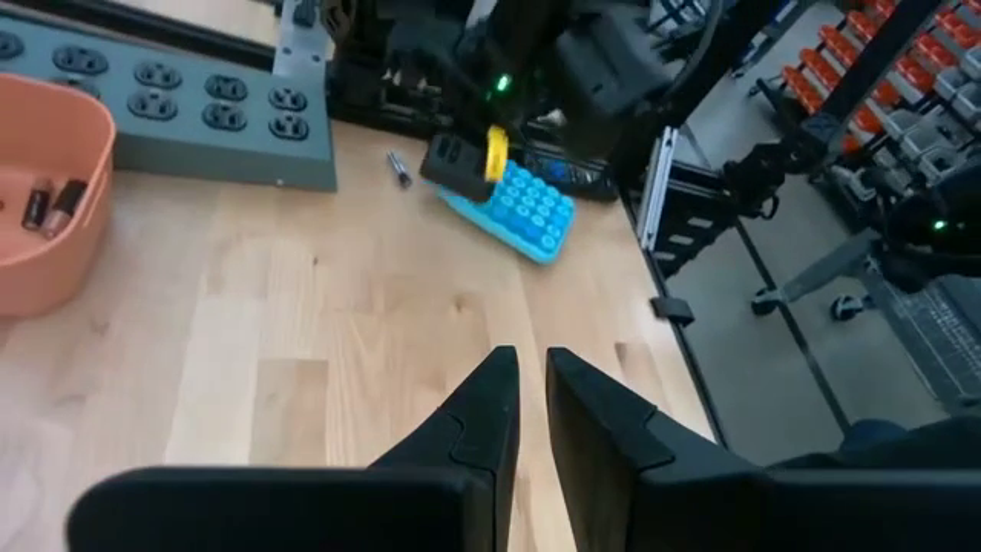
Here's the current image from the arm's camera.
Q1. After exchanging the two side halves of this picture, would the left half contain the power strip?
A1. no

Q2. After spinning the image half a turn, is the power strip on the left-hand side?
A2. no

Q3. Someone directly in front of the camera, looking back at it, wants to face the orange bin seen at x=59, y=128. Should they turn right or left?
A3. right

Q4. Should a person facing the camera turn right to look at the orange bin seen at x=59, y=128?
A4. yes

